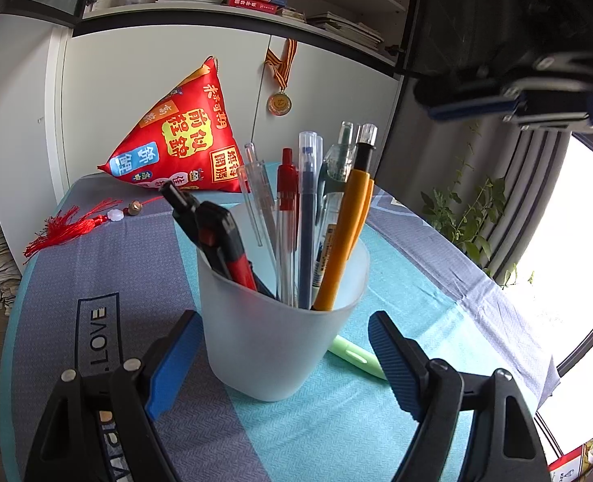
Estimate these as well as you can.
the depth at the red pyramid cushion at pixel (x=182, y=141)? 0.250 m or so.
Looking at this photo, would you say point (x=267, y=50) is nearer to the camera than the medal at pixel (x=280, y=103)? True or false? true
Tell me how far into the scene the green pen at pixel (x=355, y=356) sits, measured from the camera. Around 0.155 m.
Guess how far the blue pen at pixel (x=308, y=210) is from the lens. It's about 0.097 m away.
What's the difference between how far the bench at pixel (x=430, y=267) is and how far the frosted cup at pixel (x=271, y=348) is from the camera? My estimate is 0.206 m.
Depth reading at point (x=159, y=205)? About 0.276 m.
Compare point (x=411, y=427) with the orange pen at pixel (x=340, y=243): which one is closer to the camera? the orange pen at pixel (x=340, y=243)
